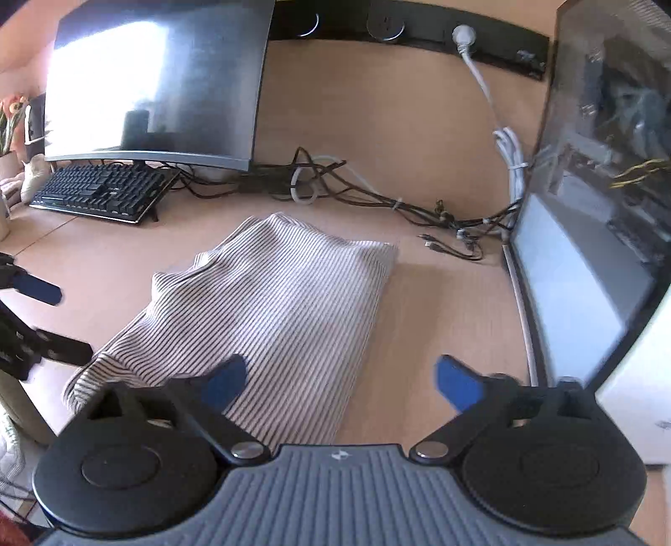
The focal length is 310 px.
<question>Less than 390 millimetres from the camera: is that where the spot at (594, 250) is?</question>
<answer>yep</answer>
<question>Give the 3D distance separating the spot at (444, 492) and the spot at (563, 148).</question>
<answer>My estimate is 383 millimetres.</answer>
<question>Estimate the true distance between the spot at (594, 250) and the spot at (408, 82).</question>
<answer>I'd say 395 millimetres.</answer>
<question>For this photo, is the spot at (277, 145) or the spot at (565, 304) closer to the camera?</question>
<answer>The spot at (565, 304), by the look of it.</answer>
